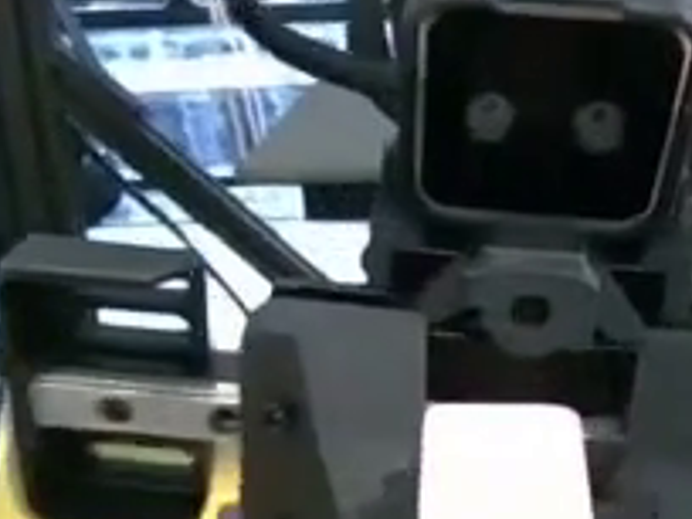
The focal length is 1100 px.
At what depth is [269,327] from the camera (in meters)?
0.171

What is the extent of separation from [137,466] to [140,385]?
26 millimetres

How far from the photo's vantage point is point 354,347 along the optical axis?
0.553 feet

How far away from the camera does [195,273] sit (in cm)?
19.1

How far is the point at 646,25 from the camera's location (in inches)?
6.67

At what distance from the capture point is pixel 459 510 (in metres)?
0.090

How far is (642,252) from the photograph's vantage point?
19.2cm

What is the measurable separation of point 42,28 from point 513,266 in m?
0.447

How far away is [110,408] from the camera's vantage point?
0.644 feet

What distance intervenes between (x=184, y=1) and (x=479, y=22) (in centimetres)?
328.9

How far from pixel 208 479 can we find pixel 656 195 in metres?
0.099

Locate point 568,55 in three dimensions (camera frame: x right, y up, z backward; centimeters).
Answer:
(3.5, 3.2, -17.6)

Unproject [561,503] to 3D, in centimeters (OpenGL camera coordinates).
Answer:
(1.8, -2.1, -9.1)

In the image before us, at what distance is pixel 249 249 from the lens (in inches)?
23.76

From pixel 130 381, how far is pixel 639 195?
9.4 cm

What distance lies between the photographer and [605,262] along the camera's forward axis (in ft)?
0.629

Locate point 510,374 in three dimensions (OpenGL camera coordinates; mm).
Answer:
(28, -20, -186)

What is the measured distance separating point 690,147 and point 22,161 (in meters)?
0.469
